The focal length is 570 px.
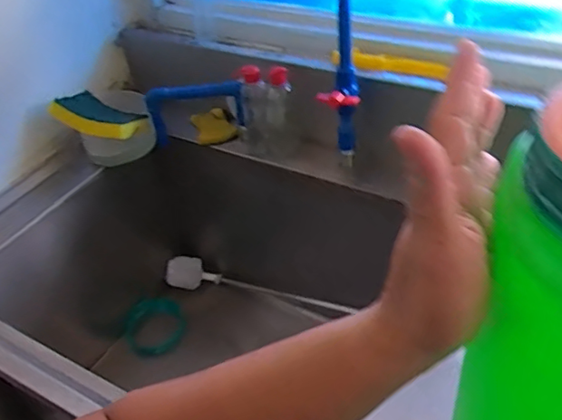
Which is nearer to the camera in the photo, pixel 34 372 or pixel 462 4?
pixel 34 372

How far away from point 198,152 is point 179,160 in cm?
4.1

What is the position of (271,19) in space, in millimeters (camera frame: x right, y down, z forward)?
(-19, -378, 1128)

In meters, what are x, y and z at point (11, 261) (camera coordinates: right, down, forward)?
(-0.431, 0.082, 0.910)

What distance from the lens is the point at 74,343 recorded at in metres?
1.137

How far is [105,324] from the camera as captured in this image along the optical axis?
1183mm

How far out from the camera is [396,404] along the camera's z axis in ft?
1.969

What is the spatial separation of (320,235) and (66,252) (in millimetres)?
568

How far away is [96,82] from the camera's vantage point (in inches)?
45.83

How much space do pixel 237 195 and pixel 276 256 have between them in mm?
193

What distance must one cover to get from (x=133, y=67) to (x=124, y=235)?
13.53 inches

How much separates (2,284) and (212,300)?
0.445m

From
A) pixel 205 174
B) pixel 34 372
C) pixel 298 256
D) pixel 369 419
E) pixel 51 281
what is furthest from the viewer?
pixel 298 256

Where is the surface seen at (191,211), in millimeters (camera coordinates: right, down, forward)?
(-188, 3, 1200)

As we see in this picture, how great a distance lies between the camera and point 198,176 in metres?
1.142

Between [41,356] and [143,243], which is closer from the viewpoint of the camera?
[41,356]

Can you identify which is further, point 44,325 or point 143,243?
point 143,243

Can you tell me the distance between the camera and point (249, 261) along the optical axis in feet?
4.322

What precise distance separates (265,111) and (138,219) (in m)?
0.362

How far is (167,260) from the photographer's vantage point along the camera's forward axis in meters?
1.249

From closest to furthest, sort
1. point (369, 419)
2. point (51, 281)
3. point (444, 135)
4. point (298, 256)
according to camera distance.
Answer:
point (444, 135) → point (369, 419) → point (51, 281) → point (298, 256)

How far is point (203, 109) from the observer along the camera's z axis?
42.53 inches

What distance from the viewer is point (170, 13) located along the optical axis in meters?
1.143
